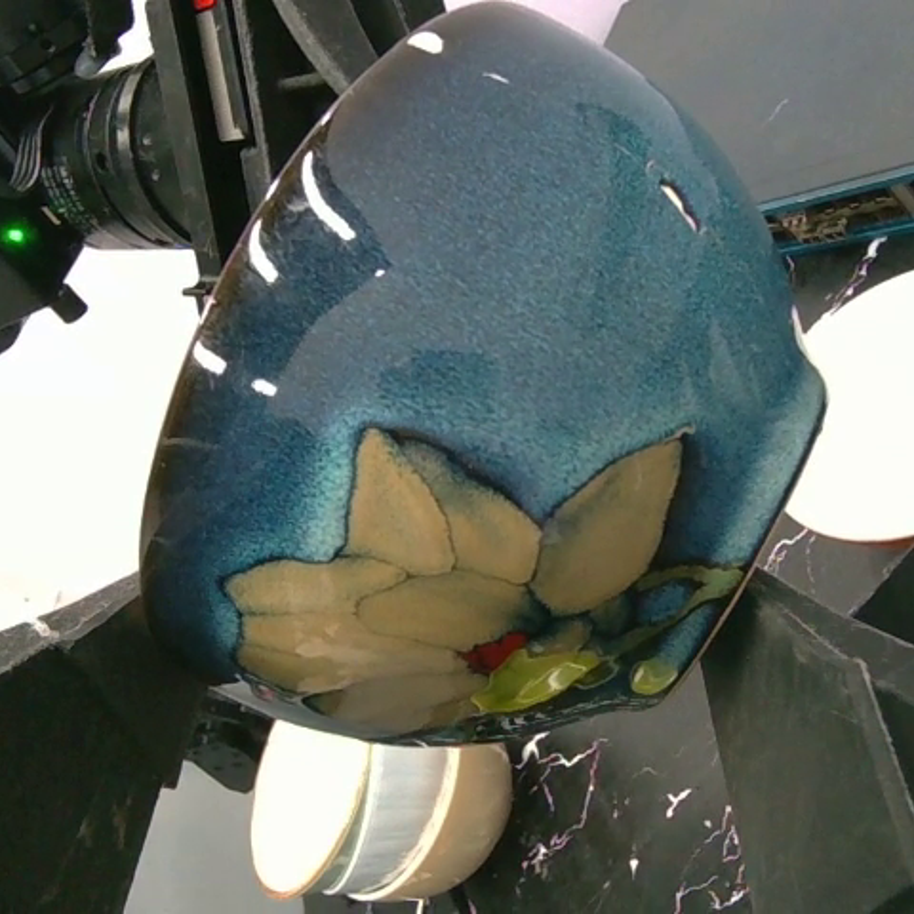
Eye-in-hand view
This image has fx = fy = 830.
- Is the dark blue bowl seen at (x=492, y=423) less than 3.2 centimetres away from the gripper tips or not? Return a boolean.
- False
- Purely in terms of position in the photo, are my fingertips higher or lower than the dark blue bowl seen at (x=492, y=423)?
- Lower
